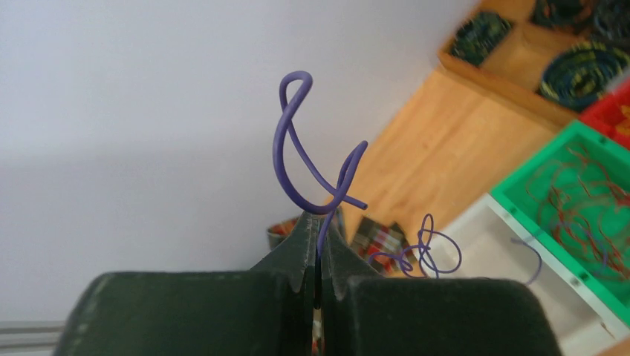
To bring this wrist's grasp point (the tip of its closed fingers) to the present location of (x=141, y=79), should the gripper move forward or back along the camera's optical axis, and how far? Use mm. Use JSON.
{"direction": "forward", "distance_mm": 218}

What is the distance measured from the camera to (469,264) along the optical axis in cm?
44.6

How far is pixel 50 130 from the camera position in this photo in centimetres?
35.2

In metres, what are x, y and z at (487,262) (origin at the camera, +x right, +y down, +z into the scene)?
(0.227, 0.111, 0.432)

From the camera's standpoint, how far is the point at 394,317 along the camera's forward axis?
1.26 inches

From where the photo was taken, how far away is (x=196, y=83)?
400mm

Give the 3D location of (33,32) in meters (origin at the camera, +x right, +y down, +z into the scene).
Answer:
(-0.272, -0.141, 0.300)

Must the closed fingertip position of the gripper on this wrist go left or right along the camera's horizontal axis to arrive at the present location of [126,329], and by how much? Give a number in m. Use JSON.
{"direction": "left", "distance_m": 0.018}

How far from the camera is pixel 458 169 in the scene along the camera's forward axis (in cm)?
50.0

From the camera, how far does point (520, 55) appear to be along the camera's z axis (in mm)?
488

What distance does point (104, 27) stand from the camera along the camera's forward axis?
0.323 meters

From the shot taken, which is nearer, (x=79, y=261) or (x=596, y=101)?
(x=596, y=101)

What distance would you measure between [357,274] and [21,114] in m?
0.419

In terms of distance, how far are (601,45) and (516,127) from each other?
0.130 meters

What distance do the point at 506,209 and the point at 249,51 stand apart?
36.8 cm

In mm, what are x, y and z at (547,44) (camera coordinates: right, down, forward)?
(320, -194, 448)

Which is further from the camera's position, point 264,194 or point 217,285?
point 264,194

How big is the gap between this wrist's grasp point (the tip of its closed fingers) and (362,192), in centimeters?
46.0

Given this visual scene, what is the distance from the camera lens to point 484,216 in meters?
0.406

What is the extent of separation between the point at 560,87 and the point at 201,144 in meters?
0.480

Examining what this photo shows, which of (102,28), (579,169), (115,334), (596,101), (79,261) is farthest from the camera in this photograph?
(79,261)

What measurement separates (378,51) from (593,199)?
13.81 inches

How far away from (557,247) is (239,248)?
0.497m

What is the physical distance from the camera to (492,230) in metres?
0.441

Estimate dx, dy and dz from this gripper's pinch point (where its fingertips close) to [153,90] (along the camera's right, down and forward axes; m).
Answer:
(-0.199, -0.127, 0.231)

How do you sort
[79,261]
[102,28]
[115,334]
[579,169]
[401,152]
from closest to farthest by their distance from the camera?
[115,334]
[102,28]
[579,169]
[79,261]
[401,152]

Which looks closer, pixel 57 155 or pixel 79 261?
pixel 57 155
